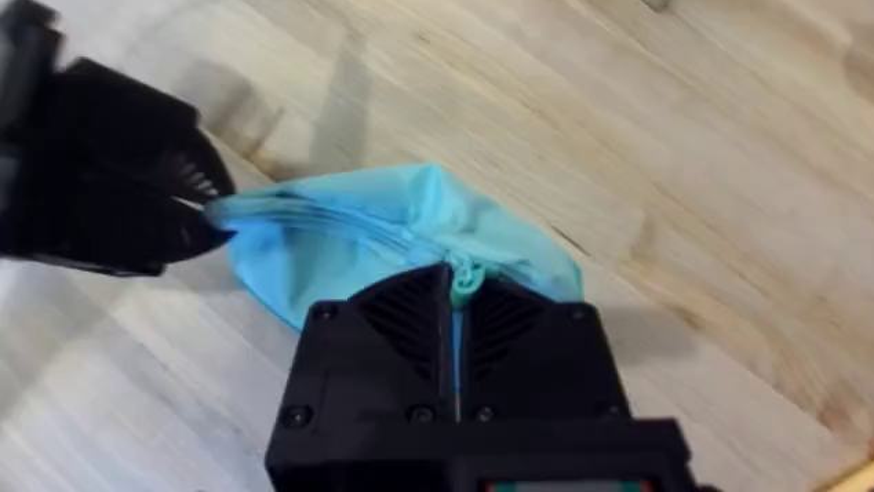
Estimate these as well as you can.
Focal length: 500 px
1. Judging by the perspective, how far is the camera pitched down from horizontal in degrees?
81°
